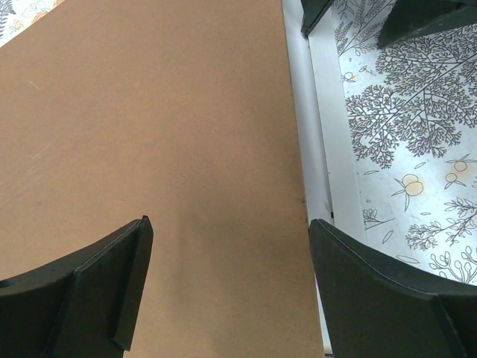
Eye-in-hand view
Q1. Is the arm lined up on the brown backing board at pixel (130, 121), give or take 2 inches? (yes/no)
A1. No

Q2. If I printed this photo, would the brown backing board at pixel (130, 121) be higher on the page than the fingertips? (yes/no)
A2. Yes.

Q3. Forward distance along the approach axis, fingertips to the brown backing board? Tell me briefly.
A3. That'd be 5.4 inches.

